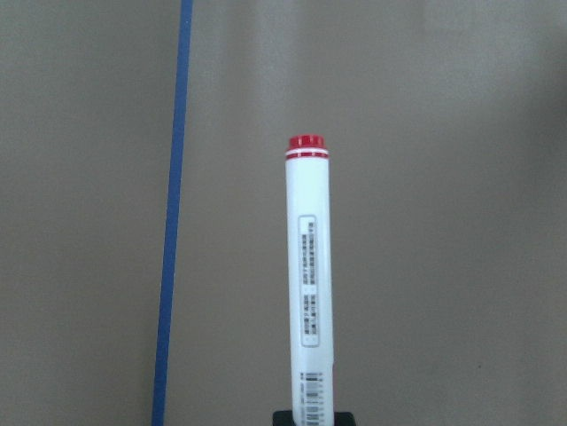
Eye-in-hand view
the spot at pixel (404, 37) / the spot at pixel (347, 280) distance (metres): 0.216
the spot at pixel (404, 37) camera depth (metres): 0.379
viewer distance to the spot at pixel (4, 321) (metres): 0.352
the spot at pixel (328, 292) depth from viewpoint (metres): 0.135
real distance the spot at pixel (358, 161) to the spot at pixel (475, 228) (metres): 0.113
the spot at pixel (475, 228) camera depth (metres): 0.363
